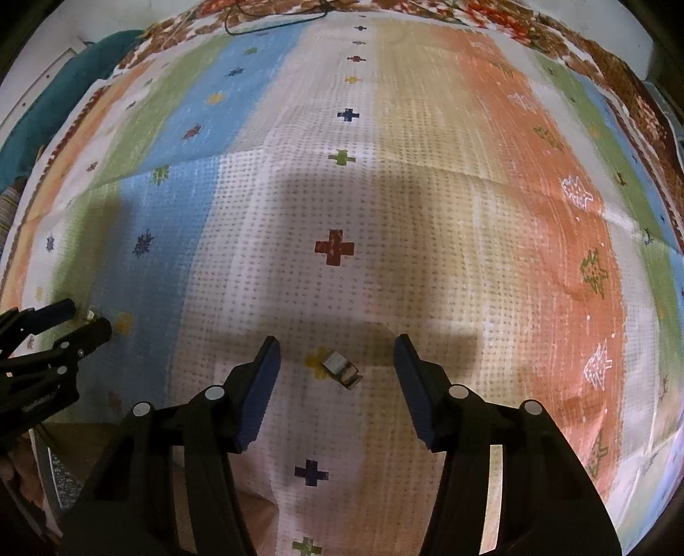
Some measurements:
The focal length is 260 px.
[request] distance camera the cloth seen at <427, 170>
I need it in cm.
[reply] Somewhere near 14.9 centimetres.
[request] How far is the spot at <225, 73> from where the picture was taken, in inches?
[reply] It's about 8.7 inches away.
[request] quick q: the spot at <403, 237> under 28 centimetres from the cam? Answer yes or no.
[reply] yes
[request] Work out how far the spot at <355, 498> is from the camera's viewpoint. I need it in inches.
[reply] Its depth is about 3.7 inches.
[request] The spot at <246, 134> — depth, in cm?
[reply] 17.1 centimetres from the camera.
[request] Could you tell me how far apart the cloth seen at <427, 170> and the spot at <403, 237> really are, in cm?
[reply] Estimated: 5.2 centimetres.
